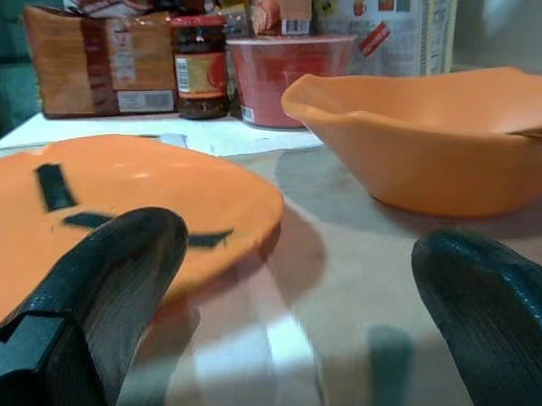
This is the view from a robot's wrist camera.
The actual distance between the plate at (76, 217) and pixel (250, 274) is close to 4.3 in.
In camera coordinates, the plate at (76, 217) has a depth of 8.8 in.
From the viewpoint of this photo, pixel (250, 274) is 6.9 in away.
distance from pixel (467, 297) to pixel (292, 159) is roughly 9.5 in
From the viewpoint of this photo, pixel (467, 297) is 3.2 in away.
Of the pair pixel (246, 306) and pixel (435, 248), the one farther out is pixel (246, 306).
